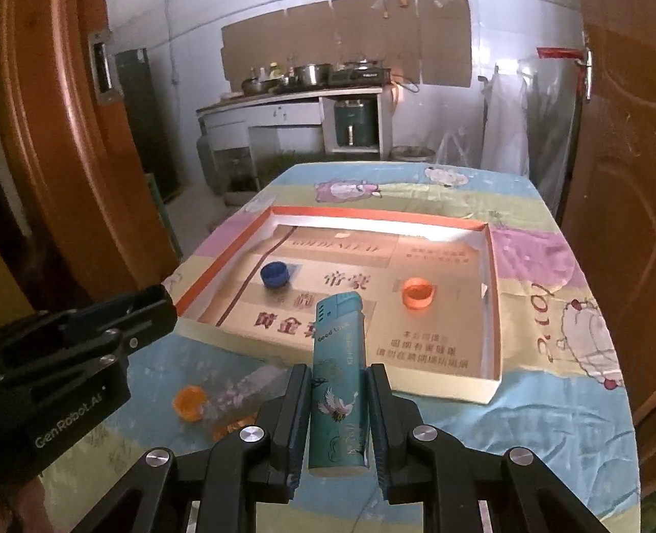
Prompt: nearer the camera? the spot at pixel x=380, y=119 or the teal lighter @ x=338, y=386
Reply in plain English.
Response: Should be the teal lighter @ x=338, y=386.

Prompt: Estimate the camera's range to the spot at pixel x=325, y=349. In millimetres, please. Reply in plain English.
Response: Somewhere near 125 millimeters.

Prompt: Estimate how far from the lens the spot at pixel x=240, y=474 is. In millimetres, please. Reply in plain English.
Response: Looks like 59 millimeters.

Prompt: distance from camera to the spot at pixel x=546, y=274, in millimetres? Reply in plain English.
Response: Roughly 309 millimeters.

